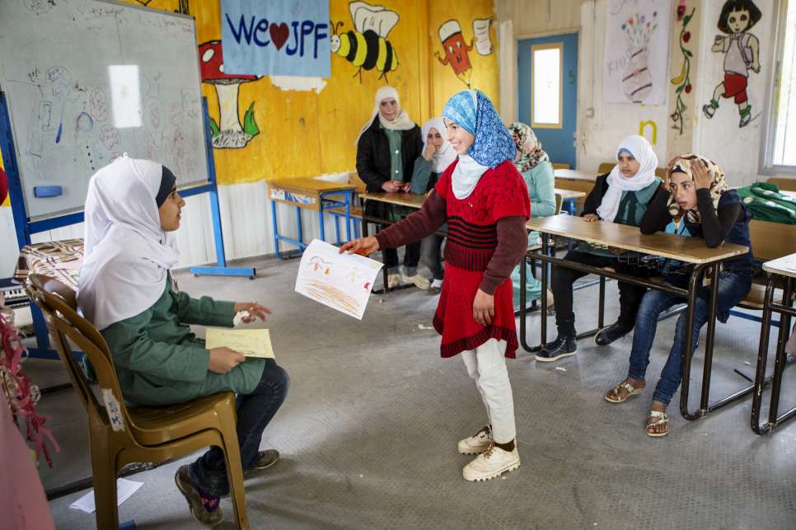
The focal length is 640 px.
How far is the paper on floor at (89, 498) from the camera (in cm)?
228.4
